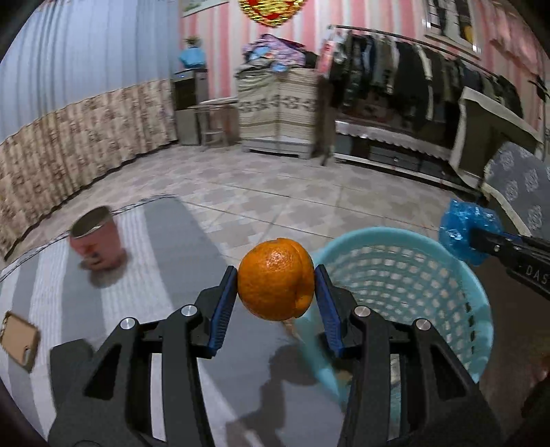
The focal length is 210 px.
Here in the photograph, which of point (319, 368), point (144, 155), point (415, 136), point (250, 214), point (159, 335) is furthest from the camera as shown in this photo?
point (144, 155)

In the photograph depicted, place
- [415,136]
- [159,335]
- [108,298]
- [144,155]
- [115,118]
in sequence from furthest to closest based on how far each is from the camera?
[144,155], [115,118], [415,136], [108,298], [159,335]

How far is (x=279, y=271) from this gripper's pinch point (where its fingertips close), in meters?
0.033

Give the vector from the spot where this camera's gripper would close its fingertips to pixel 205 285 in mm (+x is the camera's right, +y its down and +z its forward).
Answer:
(-77, 40, 89)

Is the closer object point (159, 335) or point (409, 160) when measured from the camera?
point (159, 335)

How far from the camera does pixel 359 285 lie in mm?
307

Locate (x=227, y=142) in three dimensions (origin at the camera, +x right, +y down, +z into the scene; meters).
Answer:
(-0.567, -0.917, 2.399)

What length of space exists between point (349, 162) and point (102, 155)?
2.697m

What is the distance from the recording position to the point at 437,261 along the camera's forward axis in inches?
9.45

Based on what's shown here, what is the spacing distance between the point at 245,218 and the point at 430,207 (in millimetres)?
1342

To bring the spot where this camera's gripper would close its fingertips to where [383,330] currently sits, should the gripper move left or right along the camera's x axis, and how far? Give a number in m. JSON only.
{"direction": "right", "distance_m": 0.038}

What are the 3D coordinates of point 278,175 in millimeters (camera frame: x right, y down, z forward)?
(31, -338, 1653)

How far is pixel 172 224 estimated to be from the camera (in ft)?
1.023

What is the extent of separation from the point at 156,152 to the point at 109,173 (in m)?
0.695

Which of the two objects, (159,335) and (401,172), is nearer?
(159,335)

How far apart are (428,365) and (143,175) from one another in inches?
87.72

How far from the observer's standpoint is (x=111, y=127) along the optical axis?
67.55 inches

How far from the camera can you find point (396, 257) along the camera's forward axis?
277 millimetres

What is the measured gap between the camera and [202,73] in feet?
6.989

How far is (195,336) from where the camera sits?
0.063m

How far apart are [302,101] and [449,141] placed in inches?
56.46

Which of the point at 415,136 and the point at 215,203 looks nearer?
the point at 215,203

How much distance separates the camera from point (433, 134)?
144.1cm

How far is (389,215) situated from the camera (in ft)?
3.931

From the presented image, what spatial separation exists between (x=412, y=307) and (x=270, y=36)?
230.3 cm

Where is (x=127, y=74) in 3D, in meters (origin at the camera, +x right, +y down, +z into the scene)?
(-1.723, -1.681, 1.589)

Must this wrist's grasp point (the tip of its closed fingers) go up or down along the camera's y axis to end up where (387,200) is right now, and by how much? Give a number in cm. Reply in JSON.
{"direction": "up", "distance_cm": 16.0}
